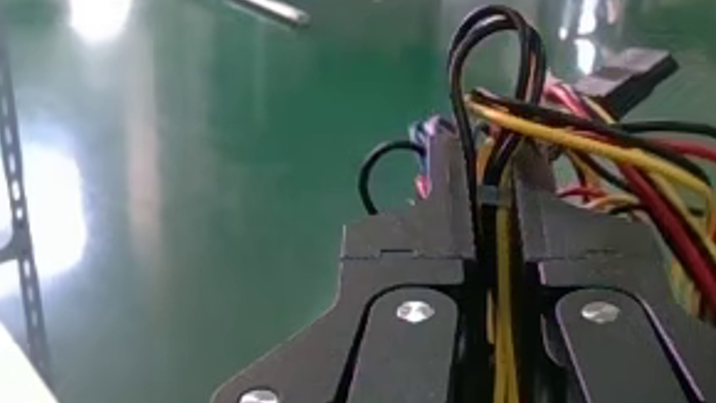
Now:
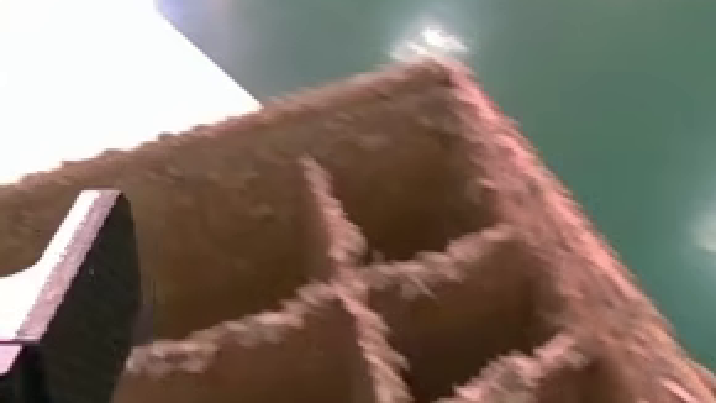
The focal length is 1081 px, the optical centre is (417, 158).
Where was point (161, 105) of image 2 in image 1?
out of view
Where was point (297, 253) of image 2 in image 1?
out of view
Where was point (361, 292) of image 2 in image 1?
out of view
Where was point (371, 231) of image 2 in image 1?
out of view
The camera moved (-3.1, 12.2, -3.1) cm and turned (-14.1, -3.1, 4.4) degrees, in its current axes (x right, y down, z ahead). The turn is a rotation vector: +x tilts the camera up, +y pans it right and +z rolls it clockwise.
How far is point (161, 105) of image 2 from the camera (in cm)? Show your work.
In image 1: out of view, so can't triangulate
Depth ≈ 103.0 cm
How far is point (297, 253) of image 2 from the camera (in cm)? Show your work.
In image 1: out of view, so can't triangulate
Depth ≈ 60.5 cm
